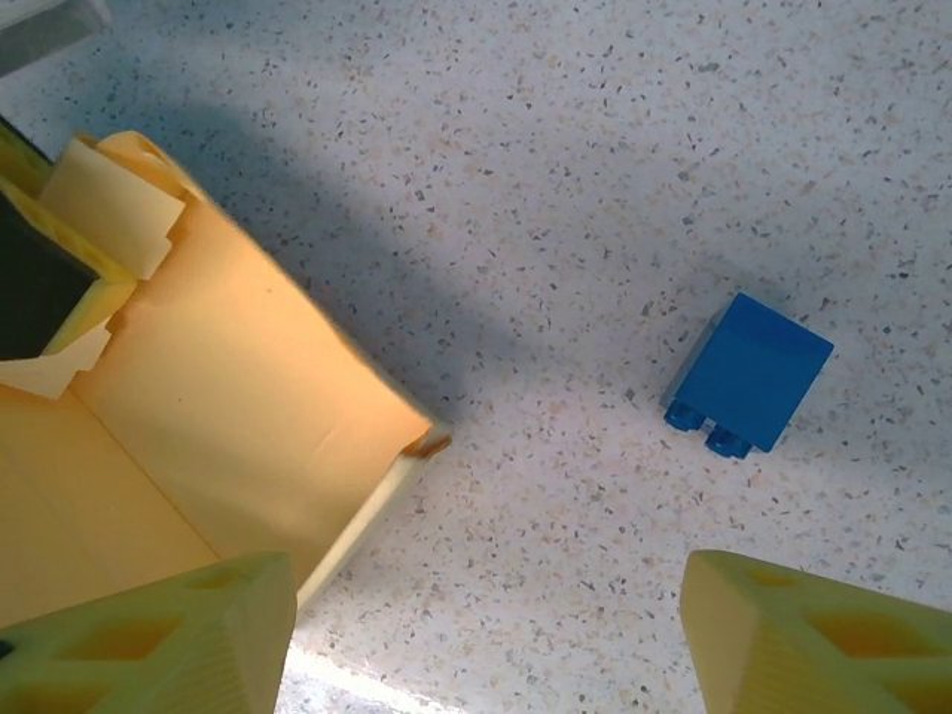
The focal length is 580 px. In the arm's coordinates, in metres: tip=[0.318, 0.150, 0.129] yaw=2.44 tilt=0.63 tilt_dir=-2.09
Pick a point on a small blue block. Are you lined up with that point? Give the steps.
Small blue block: at (748, 378)
Where the gripper would land if it went straight down: (530, 512)
Error right in the picture: about 0.068 m
Error up in the picture: about 0.042 m
Picture right, in the arm's axes = (cos(yaw), sin(yaw)) = (cos(2.44), sin(2.44)) = (-0.764, 0.645)
Picture up, in the arm's axes = (-sin(yaw), cos(yaw)) = (-0.645, -0.764)
Move = error right * picture right + error up * picture up = 0.068 * (-0.764, 0.645) + 0.042 * (-0.645, -0.764) = (-0.079, 0.012) m
New position = tip + move = (0.318, 0.150) + (-0.079, 0.012) = (0.239, 0.162) m
Distance to move = sqrt((-0.079)^2 + 0.012^2) = 0.080 m
Lined up (within 0.02 m)? 0.080 >= 0.02, so no
